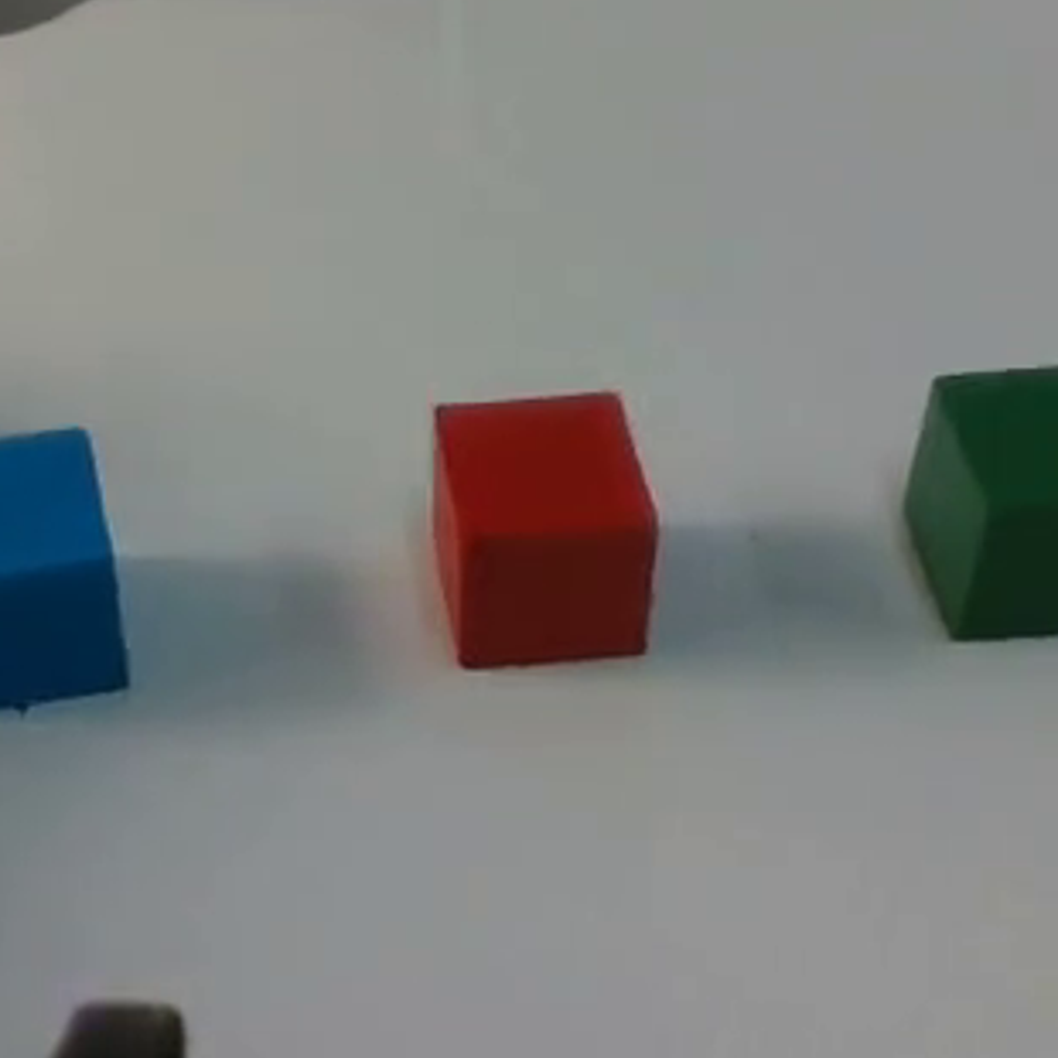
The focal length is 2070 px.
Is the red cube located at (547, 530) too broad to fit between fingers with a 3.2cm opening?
Yes.
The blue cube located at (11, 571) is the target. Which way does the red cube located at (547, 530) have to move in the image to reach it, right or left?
Left.
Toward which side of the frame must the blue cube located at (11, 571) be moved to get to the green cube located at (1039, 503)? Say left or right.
Right.
